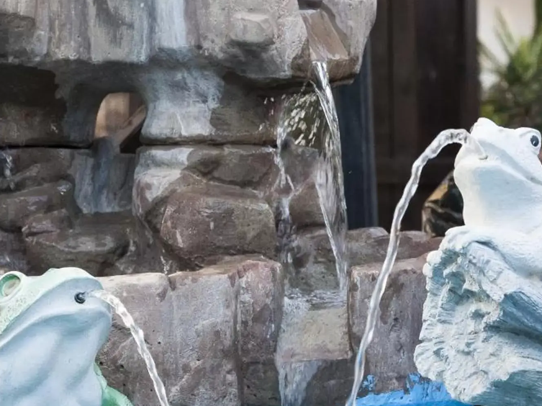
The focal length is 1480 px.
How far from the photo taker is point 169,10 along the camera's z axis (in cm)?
456

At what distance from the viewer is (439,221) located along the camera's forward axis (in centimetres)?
546

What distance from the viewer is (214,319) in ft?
13.8

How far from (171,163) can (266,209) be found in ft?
1.22

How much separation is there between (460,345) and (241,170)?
1684 millimetres

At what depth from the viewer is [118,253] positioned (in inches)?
190

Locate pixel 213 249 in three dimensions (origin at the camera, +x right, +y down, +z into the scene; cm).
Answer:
(-17, 14, 450)

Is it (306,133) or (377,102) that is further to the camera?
(377,102)

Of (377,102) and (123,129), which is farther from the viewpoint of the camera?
(377,102)

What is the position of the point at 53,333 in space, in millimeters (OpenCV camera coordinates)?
(-547, 327, 3735)

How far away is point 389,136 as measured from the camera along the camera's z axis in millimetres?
8083

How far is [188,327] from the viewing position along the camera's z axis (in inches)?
163

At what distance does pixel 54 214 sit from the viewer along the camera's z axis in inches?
194

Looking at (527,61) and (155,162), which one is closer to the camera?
(155,162)

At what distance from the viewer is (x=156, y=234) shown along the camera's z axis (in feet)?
15.3

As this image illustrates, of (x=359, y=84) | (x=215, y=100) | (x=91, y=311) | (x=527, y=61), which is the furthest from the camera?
(x=527, y=61)

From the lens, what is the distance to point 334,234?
16.0ft

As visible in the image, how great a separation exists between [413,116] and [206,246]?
381cm

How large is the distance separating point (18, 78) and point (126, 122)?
57.5 inches

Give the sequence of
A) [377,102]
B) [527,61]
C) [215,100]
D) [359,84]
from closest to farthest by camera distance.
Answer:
[215,100] → [359,84] → [377,102] → [527,61]

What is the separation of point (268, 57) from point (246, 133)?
1.38 feet

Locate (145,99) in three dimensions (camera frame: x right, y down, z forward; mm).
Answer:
(-424, -348, 4974)

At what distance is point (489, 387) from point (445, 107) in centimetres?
602
